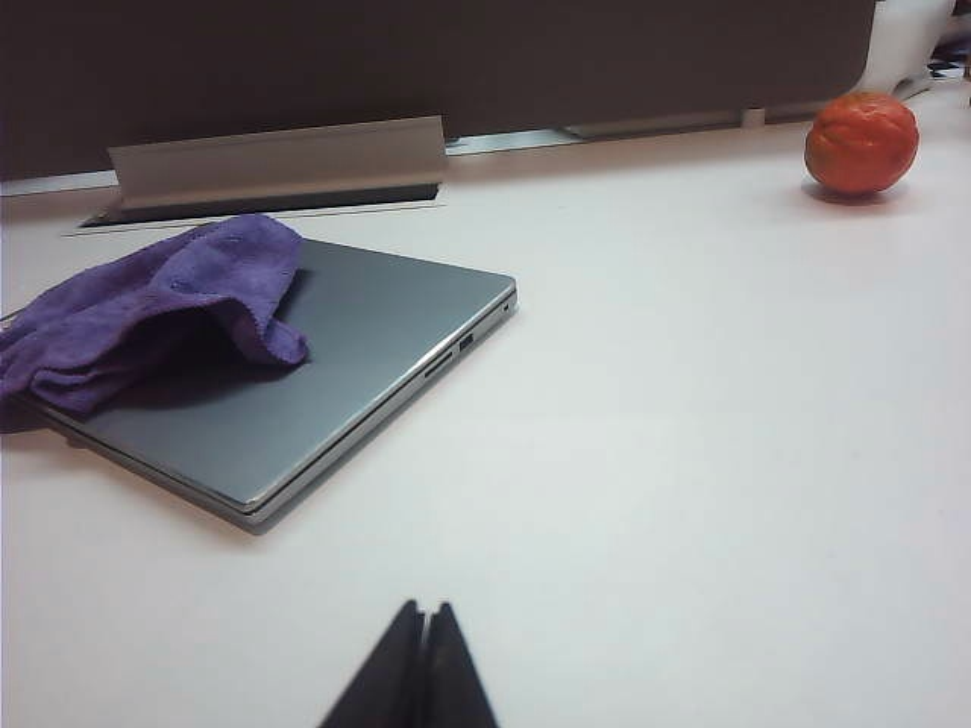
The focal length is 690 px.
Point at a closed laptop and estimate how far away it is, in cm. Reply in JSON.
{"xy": [349, 381], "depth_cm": 36.6}
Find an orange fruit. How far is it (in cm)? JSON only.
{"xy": [859, 143], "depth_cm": 49.8}
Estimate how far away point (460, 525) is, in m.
0.297
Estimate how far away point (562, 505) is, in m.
0.299
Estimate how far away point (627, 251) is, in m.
0.509
